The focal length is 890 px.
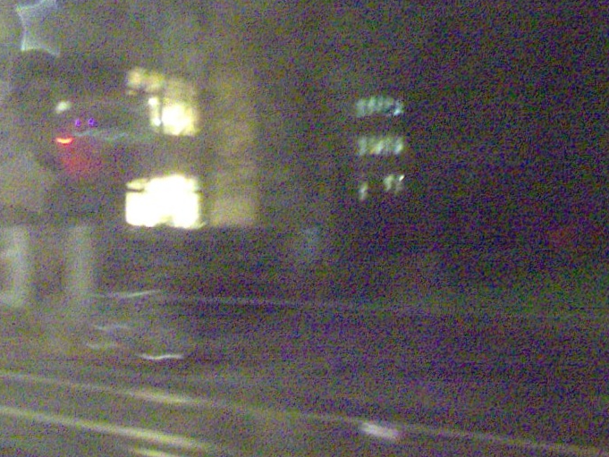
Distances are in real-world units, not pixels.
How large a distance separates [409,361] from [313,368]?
1233mm

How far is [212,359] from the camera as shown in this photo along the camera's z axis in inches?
439

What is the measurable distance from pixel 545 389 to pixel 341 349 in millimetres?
3494

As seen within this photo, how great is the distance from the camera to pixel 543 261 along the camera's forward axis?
3492 centimetres

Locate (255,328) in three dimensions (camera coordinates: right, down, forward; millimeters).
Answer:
(-822, 1580, 14693)

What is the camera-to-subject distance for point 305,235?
43.9 metres

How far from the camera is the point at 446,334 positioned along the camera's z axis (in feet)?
45.1

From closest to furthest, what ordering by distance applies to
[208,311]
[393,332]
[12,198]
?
1. [393,332]
2. [208,311]
3. [12,198]

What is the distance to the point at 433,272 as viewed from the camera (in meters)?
26.0

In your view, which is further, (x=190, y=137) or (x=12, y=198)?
(x=12, y=198)

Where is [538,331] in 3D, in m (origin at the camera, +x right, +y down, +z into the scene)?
(3.18, 1.40, 13.61)

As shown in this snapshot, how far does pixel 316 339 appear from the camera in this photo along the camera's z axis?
13.4m

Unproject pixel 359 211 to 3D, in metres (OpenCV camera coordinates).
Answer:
(3.11, -1.04, 56.81)

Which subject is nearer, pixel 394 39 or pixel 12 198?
pixel 394 39

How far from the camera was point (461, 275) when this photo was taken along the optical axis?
27.6 metres

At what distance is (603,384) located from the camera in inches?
376

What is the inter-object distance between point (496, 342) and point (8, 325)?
6801mm

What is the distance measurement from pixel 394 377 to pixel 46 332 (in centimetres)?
513

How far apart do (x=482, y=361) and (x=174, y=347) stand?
384 centimetres

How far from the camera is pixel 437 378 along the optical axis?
1011 cm

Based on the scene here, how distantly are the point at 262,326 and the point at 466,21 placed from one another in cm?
639

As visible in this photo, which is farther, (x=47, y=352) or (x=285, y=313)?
(x=285, y=313)

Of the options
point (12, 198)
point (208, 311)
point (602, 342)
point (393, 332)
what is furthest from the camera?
point (12, 198)
